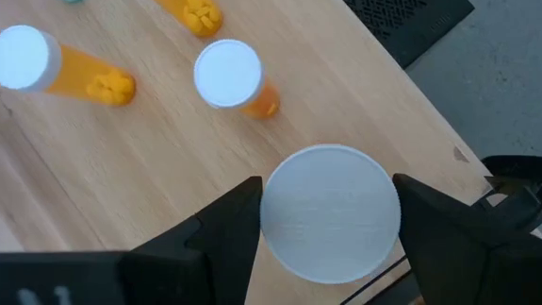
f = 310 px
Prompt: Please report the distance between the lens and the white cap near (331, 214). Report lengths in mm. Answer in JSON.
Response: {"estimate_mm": 92}

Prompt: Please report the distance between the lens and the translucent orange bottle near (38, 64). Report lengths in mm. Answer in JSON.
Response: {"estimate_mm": 124}

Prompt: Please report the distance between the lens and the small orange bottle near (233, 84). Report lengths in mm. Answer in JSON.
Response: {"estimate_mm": 117}

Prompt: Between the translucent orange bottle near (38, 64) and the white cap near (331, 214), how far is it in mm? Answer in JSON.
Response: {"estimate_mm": 132}

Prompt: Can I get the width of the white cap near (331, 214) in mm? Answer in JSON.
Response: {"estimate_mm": 42}

